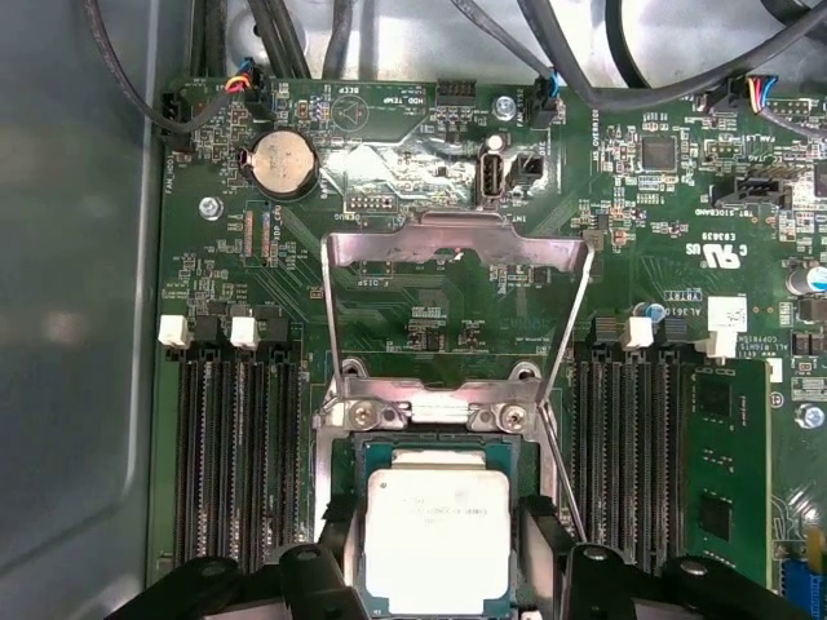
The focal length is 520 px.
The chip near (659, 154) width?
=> About 12 millimeters
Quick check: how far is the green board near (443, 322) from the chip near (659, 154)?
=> About 90 millimeters
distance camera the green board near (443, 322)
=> About 164 millimeters
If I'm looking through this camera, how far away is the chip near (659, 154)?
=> About 168 millimeters
